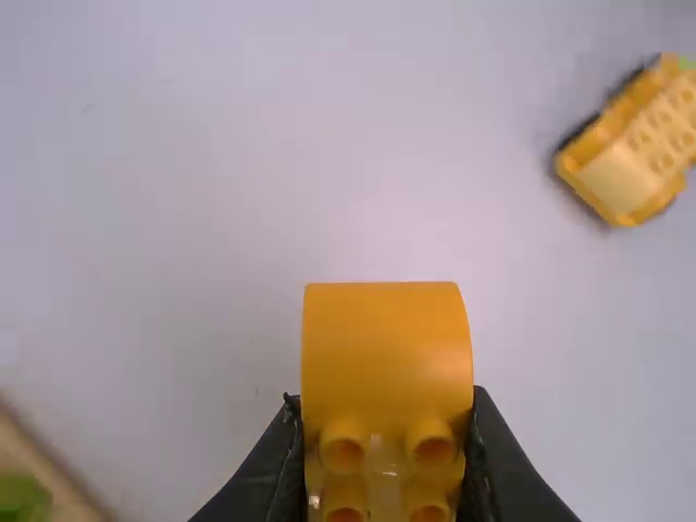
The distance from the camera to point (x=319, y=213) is twenty-four centimetres.
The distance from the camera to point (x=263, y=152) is twenty-four centimetres.
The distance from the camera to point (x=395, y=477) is six centimetres.
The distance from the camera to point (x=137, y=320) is twenty-three centimetres.
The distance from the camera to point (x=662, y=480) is twenty-four centimetres.
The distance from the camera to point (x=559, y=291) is twenty-four centimetres.
